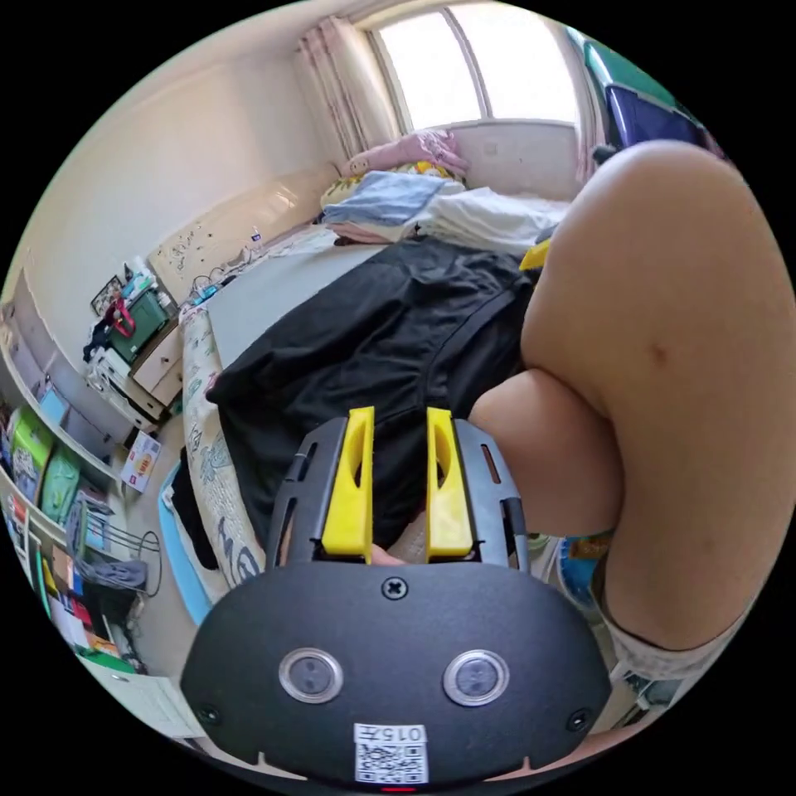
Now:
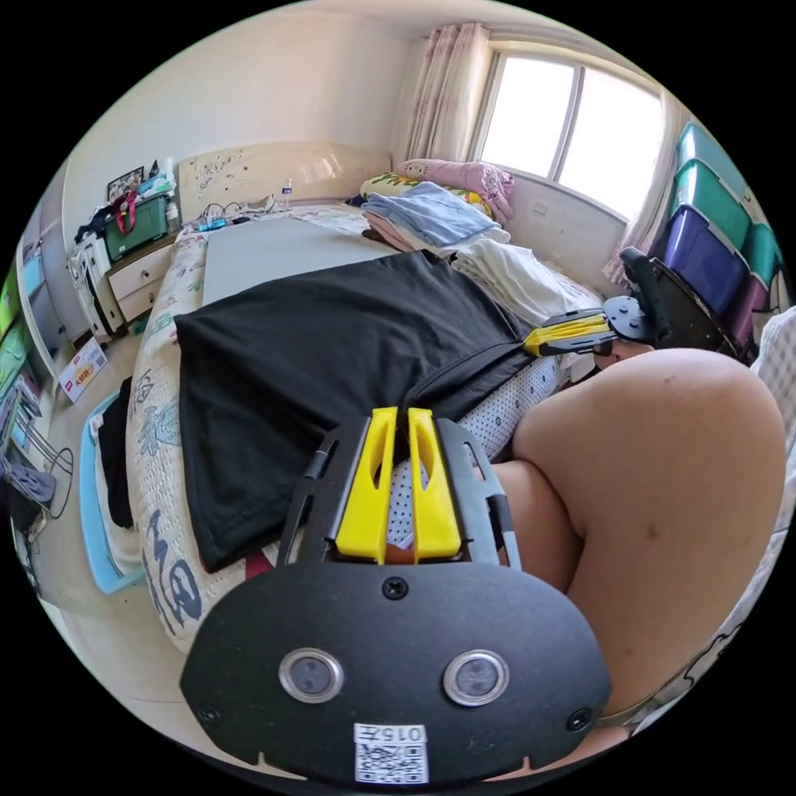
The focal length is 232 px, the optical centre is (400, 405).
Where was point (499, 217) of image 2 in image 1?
[457, 173]
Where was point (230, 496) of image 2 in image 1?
[273, 484]
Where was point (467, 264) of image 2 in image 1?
[431, 227]
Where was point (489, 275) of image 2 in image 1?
[454, 228]
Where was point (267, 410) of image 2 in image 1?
[288, 414]
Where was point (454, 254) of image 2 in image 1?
[417, 224]
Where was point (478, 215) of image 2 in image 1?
[426, 180]
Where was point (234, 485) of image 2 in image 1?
[275, 475]
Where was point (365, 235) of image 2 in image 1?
[338, 245]
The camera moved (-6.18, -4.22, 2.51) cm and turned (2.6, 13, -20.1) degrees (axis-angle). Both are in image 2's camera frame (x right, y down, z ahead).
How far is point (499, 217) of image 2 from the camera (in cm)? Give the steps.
Match in image 1: (457, 173)
Lens distortion: too large to triangulate
Depth ≈ 144.6 cm
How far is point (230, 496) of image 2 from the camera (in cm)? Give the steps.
Match in image 1: (273, 484)
Lens distortion: too large to triangulate
Depth ≈ 15.5 cm
